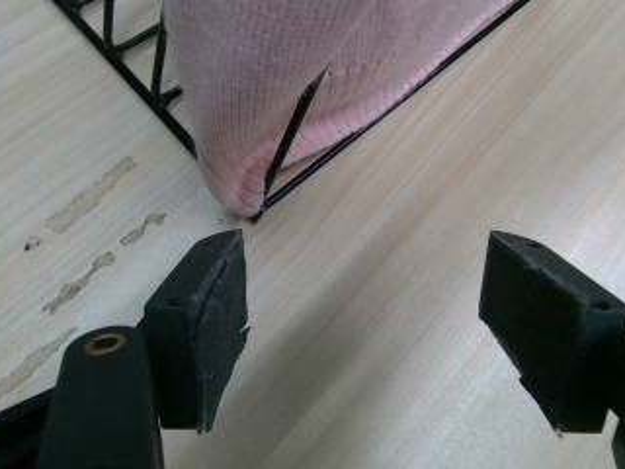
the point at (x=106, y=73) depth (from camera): 7 inches
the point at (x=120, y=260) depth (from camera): 6 inches
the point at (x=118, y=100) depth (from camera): 7 inches
